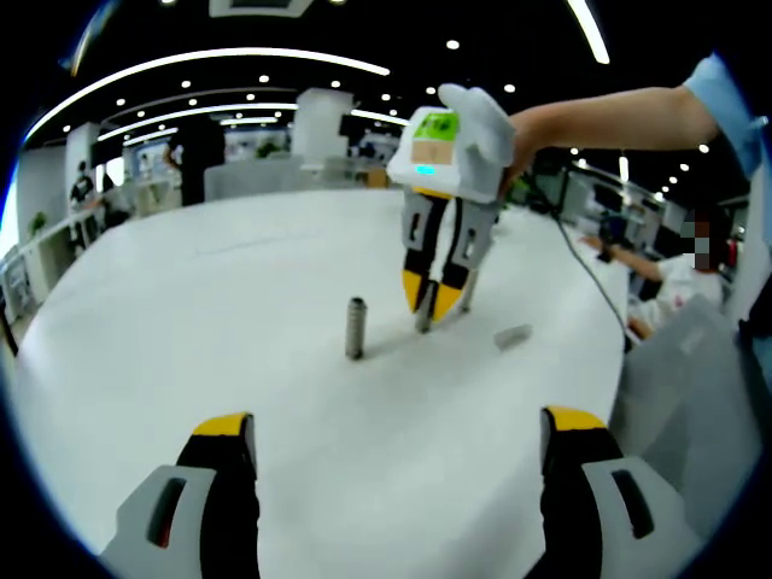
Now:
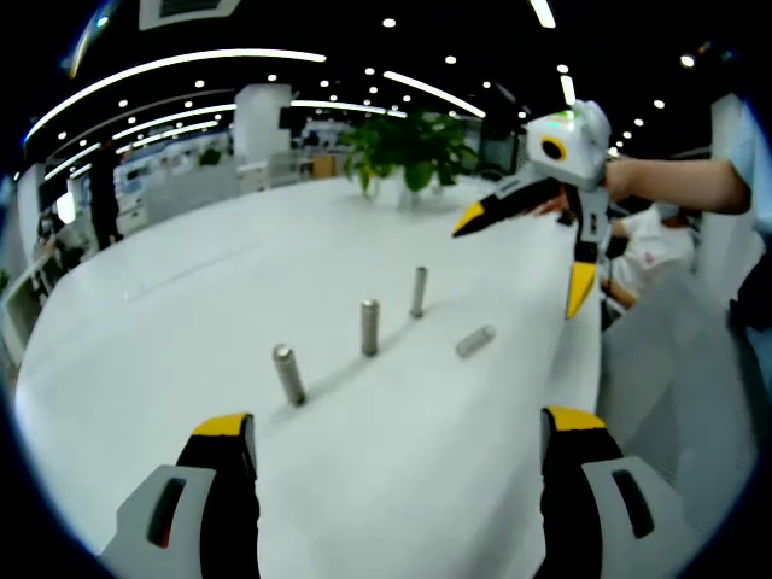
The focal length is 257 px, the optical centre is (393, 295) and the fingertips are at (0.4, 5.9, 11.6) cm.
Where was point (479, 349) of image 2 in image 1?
[516, 344]
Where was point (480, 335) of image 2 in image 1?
[519, 332]
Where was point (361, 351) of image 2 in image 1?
[413, 329]
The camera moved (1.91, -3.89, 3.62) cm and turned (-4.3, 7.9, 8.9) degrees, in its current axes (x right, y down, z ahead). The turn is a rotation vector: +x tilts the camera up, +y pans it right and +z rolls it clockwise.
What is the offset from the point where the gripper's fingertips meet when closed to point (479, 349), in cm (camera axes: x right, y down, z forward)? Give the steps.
Match in image 1: (516, 344)
Lens distortion: small
With the camera's turn undone = (516, 344) rotated by (4.3, -7.9, -8.9) degrees = (478, 307)
Shift in y = 307 - 349 = -42 px
Pixels from centre = 307 - 295 = 12 px
Depth = (focal length * move down - pixels from centre * move ahead) / shift = (257 * (-3.89) - 12 * 3.62) / (-42) = (-999.73 - 43.44) / (-42) = -1043.17 / (-42) = 24.8 cm
Right of the camera: about 8.8 cm
Down from the camera: about 5.5 cm
Offset = (right, down, depth) - fingertips = (8.8, 5.5, 24.8) - (0.4, 5.9, 11.6) = (8.4, -0.4, 13.2) cm
Between the fingers? no
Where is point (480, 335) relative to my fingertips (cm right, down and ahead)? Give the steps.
Match in image 1: (519, 332)
Lens distortion: small
With the camera's turn undone = (519, 332) rotated by (4.3, -7.9, -8.9) degrees = (480, 295)
Shift in y = 295 - 335 = -40 px
Pixels from centre = 295 - 295 = 0 px
Depth = (focal length * move down - pixels from centre * move ahead) / shift = (257 * (-3.89) - 0 * 3.62) / (-40) = (-999.73 - 0) / (-40) = -999.73 / (-40) = 25.0 cm
Right of the camera: about 8.9 cm
Down from the camera: about 4.1 cm
Offset = (right, down, depth) - fingertips = (8.9, 4.1, 25.0) - (0.4, 5.9, 11.6) = (8.5, -1.8, 13.4) cm
Between the fingers? no
